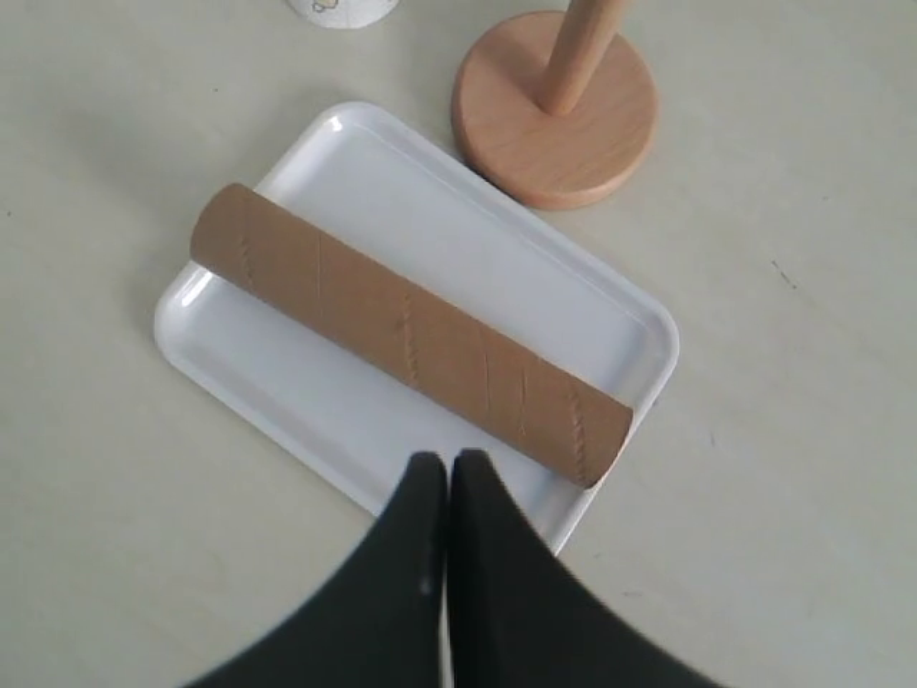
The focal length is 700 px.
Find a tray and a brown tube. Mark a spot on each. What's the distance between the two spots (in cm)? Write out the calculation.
Tray: pixel (361, 175), depth ≈ 43.9 cm
Brown tube: pixel (255, 244), depth ≈ 36.7 cm
Gap in the image plane ≈ 6.7 cm
Depth gap = 43.9 - 36.7 = 7.2 cm
Total distance = sqrt(gap in the image plane^2 + depth gap^2) = sqrt(6.7^2 + 7.2^2) = 9.8 cm
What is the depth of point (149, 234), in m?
0.422
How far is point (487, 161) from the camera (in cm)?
42.9
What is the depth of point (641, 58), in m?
0.454
